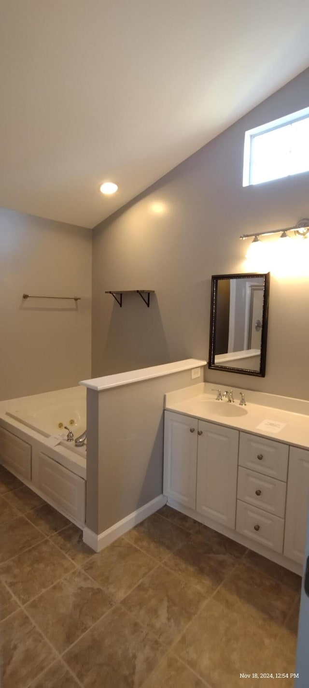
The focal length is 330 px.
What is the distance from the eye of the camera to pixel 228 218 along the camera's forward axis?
7.82 feet

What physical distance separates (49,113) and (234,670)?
2.82 metres

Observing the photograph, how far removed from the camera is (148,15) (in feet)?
4.88

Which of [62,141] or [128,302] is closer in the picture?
[62,141]

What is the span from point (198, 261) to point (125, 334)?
42.3 inches

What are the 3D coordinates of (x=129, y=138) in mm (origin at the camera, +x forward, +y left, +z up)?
(2225, 171, 1386)

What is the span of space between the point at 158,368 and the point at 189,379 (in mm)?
322

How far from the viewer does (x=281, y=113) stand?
2.09 metres

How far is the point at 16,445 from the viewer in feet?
8.41

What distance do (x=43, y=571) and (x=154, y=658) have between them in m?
0.70

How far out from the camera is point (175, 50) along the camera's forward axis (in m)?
1.67

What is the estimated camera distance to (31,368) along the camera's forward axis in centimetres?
315

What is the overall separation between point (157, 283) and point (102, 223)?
1.03 m

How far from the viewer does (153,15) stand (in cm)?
149

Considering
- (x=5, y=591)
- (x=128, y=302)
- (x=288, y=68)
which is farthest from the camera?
(x=128, y=302)

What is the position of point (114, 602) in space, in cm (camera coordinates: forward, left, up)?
(154, 19, -120)

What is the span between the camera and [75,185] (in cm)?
266

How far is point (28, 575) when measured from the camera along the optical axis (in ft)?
5.51

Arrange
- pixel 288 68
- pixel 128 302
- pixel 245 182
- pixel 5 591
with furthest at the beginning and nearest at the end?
1. pixel 128 302
2. pixel 245 182
3. pixel 288 68
4. pixel 5 591

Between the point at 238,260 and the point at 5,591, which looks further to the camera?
the point at 238,260

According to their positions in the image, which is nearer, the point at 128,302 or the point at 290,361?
the point at 290,361

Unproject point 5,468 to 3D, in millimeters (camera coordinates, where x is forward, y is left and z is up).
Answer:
(2748, 1242, -1036)

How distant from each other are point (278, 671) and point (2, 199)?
3.30 meters
